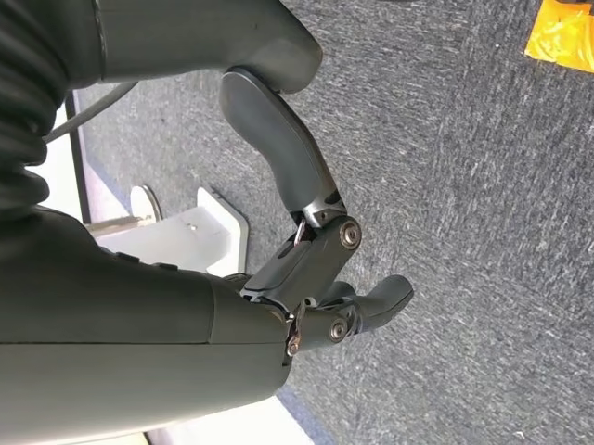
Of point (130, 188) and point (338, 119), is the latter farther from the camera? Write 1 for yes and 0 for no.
0
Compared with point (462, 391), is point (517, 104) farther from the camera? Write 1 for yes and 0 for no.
0
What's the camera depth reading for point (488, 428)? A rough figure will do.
27 in
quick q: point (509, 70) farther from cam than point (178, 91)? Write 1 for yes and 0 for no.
0
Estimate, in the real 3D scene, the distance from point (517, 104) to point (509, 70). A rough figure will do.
2 in
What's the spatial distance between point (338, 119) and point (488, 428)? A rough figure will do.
26 in
